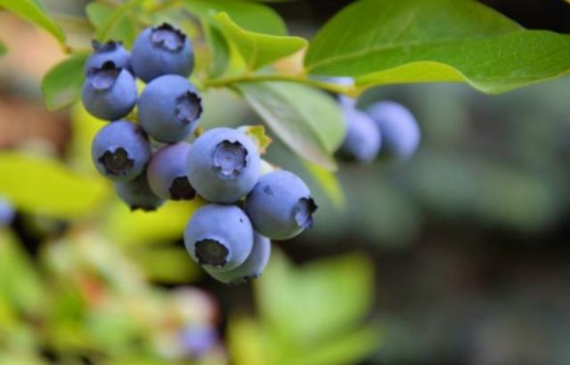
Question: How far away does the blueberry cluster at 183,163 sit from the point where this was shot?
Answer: 11.4 inches

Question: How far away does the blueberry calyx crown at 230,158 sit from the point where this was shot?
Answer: 10.9 inches

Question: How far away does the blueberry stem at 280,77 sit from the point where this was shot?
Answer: 12.6 inches

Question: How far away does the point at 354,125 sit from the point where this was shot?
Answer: 14.5 inches

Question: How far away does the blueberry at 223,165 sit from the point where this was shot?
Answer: 10.8 inches

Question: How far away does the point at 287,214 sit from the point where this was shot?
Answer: 11.0 inches

